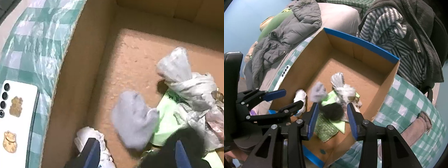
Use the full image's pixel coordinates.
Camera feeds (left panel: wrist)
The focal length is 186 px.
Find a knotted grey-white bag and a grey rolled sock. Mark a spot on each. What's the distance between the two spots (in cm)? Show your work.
Knotted grey-white bag: pixel (183, 77), depth ≈ 21.7 cm
Grey rolled sock: pixel (132, 118), depth ≈ 20.2 cm
Gap across the image ≈ 7.6 cm
Depth gap = 21.7 − 20.2 = 1.5 cm
Total distance = √(gap across the image² + depth gap²) = √(7.6² + 1.5²) = 7.7 cm
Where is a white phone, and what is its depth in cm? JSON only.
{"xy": [15, 132], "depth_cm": 23.7}
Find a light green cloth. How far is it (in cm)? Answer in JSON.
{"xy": [168, 113], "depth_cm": 24.4}
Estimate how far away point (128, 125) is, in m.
0.204
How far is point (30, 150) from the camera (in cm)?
23.7
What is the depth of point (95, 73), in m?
0.247
